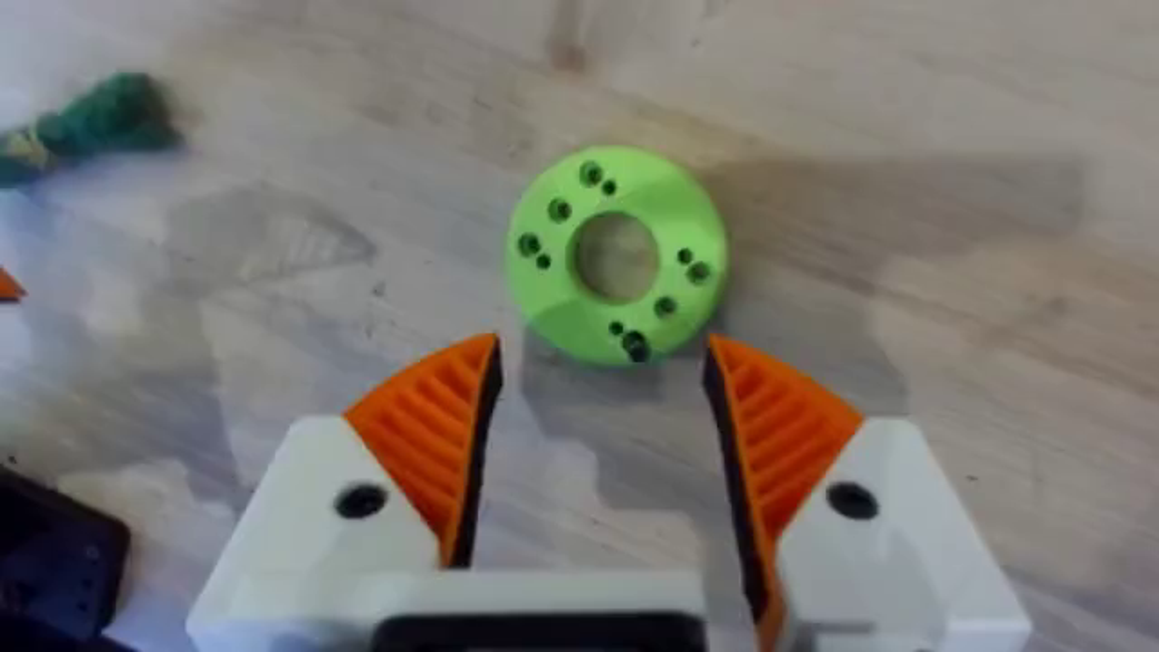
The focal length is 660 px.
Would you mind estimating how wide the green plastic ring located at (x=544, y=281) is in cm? A gripper closing on the green plastic ring located at (x=544, y=281) needs an opening of about 8.9 cm.
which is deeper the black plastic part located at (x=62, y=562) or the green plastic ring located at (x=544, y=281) Comparing the green plastic ring located at (x=544, y=281) and the black plastic part located at (x=62, y=562), the more distant object is the black plastic part.
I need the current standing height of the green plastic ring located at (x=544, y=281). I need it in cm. As it sits, the green plastic ring located at (x=544, y=281) is 1.8 cm tall.
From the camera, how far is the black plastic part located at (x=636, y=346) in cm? The camera is separated from the black plastic part located at (x=636, y=346) by 27.3 cm.
